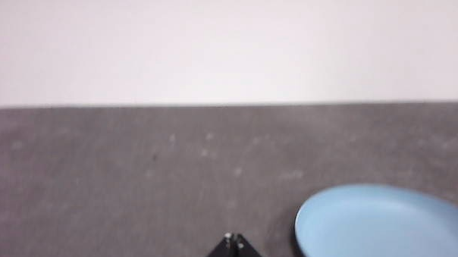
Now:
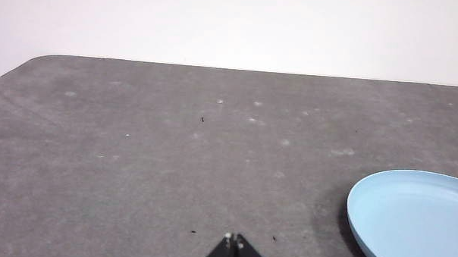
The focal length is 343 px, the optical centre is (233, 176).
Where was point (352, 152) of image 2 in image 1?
[301, 174]
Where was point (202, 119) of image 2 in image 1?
[155, 157]
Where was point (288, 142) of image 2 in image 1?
[240, 171]
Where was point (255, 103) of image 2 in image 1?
[207, 136]
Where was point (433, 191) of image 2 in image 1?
[376, 203]
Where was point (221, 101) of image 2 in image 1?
[172, 138]
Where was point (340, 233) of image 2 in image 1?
[292, 254]
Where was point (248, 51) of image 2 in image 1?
[197, 88]
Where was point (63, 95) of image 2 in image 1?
[9, 148]
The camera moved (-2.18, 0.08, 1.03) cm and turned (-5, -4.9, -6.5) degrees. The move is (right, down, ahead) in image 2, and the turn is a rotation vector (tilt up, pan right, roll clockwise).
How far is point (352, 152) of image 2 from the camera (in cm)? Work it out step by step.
In image 1: (301, 174)
Lens distortion: small
With the camera's turn undone = (301, 174) rotated by (5, 4.9, 6.5) degrees = (334, 153)
Shift in x = 334 − 352 = -18 px
Pixels from centre = 334 − 233 = 101 px
Depth = (focal length × move right − pixels from centre × move ahead) / shift = (343 × (-2.18) − 101 × 1.03) / (-18) = (-747.74 − 104.03) / (-18) = -851.77 / (-18) = 47.3 cm
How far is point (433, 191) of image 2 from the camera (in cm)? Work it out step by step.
In image 1: (376, 203)
Lens distortion: small
With the camera's turn undone = (376, 203) rotated by (5, 4.9, 6.5) degrees = (408, 192)
Shift in x = 408 − 433 = -25 px
Pixels from centre = 408 − 233 = 175 px
Depth = (focal length × move right − pixels from centre × move ahead) / shift = (343 × (-2.18) − 175 × 1.03) / (-25) = (-747.74 − 180.25) / (-25) = -927.99 / (-25) = 37.1 cm
